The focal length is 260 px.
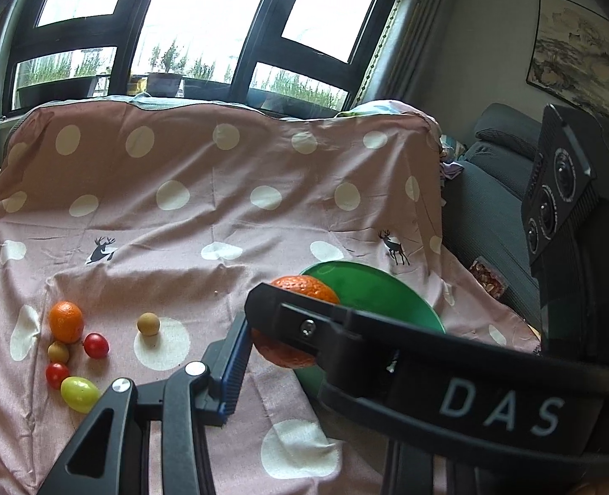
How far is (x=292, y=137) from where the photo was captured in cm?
61.2

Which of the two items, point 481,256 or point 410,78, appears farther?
point 410,78

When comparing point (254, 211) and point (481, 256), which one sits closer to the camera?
point (254, 211)

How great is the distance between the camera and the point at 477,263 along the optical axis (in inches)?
23.11

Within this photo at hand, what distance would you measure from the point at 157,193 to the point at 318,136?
42.2 cm

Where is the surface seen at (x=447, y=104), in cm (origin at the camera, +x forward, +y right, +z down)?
(107.5, 76.4, -77.4)

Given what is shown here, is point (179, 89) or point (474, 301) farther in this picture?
point (179, 89)

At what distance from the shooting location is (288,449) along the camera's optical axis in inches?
6.82

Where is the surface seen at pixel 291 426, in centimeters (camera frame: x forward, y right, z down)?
(18.9, -1.1, 15.8)

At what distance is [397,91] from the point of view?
1087 mm

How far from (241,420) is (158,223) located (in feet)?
1.134

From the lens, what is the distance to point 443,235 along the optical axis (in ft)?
2.312

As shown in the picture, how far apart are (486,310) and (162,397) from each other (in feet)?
2.346

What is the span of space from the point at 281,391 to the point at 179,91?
1317 millimetres

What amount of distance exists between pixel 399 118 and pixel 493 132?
1.666ft

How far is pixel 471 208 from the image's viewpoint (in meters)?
0.692

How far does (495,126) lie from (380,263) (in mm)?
843

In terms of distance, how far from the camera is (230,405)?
0.070m

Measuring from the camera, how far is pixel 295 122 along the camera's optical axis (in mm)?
629

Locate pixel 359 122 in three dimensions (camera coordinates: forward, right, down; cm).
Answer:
(65.9, 15.6, -35.4)

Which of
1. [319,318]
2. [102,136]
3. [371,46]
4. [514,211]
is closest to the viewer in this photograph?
[319,318]

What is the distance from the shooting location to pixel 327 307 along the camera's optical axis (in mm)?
78

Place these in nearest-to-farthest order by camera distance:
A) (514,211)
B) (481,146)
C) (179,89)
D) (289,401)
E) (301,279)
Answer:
(301,279) → (289,401) → (514,211) → (481,146) → (179,89)
